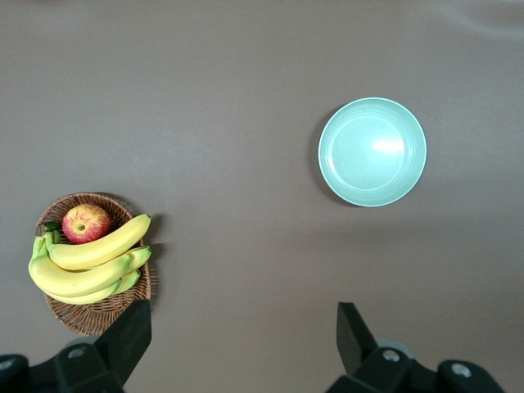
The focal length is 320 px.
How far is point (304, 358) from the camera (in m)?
0.637
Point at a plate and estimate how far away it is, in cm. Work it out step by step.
Position in the image: (372, 145)
Edges: (372, 97), (372, 206)
Size in the image = 206 - 97 = 109 px
Physical size ≈ 19.8 cm
Depth = focal length * physical size / size in the image = 320 * 19.8 / 109 = 58.1 cm
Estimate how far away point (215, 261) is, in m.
0.619
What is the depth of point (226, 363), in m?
0.638
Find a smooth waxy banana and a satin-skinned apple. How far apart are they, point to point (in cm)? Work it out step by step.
Smooth waxy banana: at (71, 257), depth ≈ 52.4 cm
Satin-skinned apple: at (86, 223), depth ≈ 54.0 cm
Gap in the image plane ≈ 5.8 cm
Depth gap = 54.0 - 52.4 = 1.6 cm
Straight-line distance = sqrt(gap in the image plane^2 + depth gap^2) = sqrt(5.8^2 + 1.6^2) = 6.0 cm
